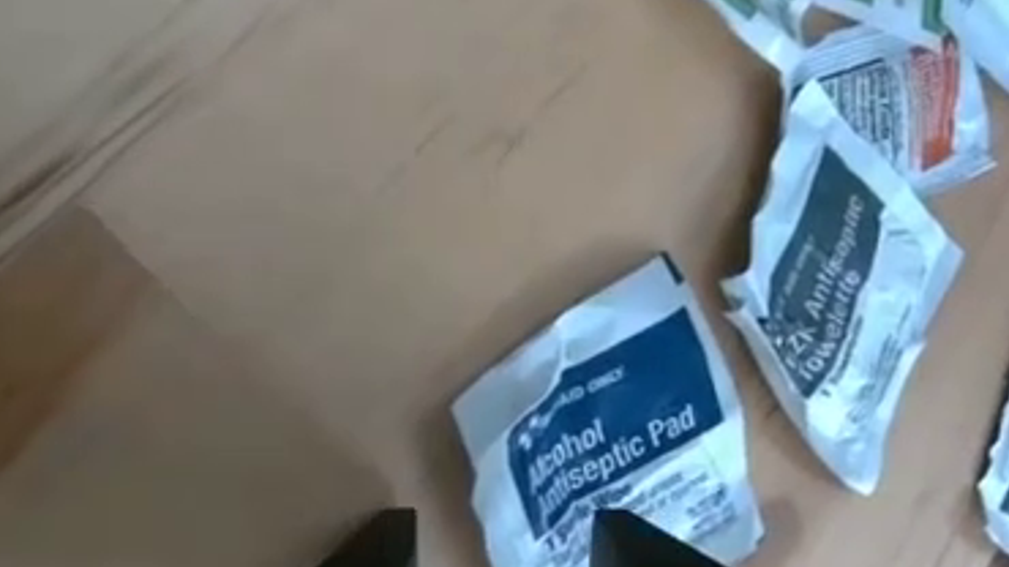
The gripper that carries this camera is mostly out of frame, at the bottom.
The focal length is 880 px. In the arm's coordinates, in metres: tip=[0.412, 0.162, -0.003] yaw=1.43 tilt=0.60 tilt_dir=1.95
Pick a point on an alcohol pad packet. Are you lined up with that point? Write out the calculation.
Alcohol pad packet: at (614, 456)
Spot straight below the gripper: (484, 528)
Error right in the image ≈ 0.020 m
Error up in the image ≈ 0.009 m
Image right, in the arm's axes = (cos(yaw), sin(yaw)) = (cos(1.43), sin(1.43)) = (0.140, 0.990)
Image up, in the arm's axes = (-sin(yaw), cos(yaw)) = (-0.990, 0.140)
Move = error right * image right + error up * image up = 0.020 * (0.140, 0.990) + 0.009 * (-0.990, 0.140) = (-0.006, 0.021) m
Target = tip + move = (0.412, 0.162) + (-0.006, 0.021) = (0.406, 0.183) m
Distance to move = sqrt((-0.006)^2 + 0.021^2) = 0.022 m
Lined up (within 0.02 m)? 0.022 >= 0.02, so no
